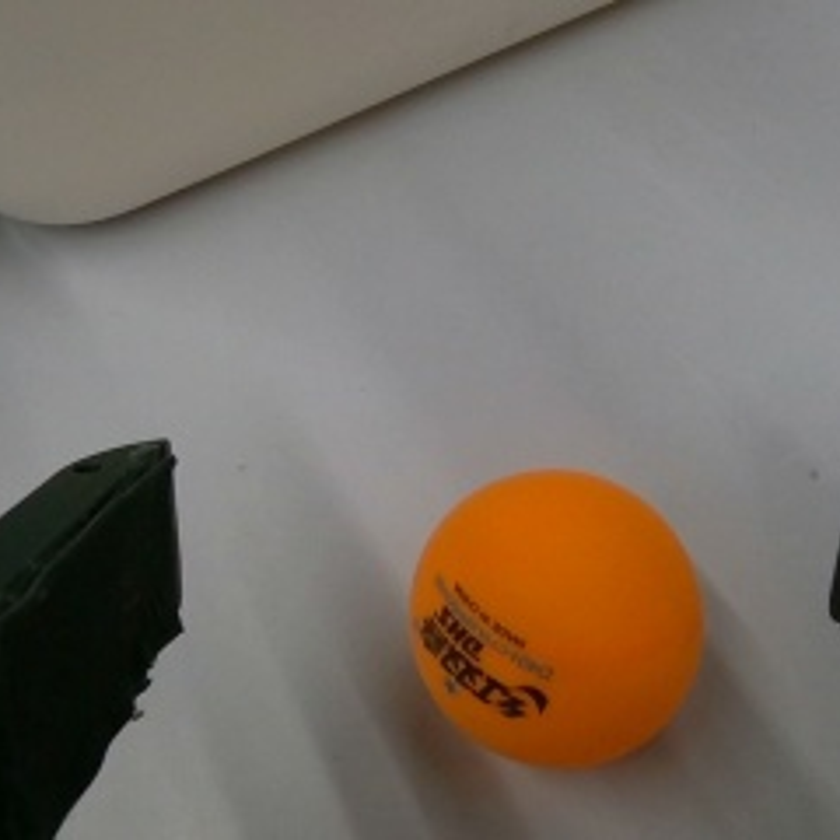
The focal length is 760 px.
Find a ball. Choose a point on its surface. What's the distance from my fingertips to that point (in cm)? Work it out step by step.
Where the fingertips would meet: at (489, 464), depth: about 11.2 cm
Ball: at (558, 607), depth: about 9.1 cm
Ahead = object depth - fingertip depth = 9.1 - 11.2 = -2.1 cm
Right of the fingertips: about 0.7 cm
Down from the fingertips: about 1.6 cm
Straight-line distance = sqrt(ahead^2 + right^2 + down^2) = sqrt((-2.1)^2 + 0.7^2 + 1.6^2) = 2.7 cm
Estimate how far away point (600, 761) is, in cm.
9.7
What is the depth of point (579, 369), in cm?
15.3
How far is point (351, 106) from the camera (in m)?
0.183
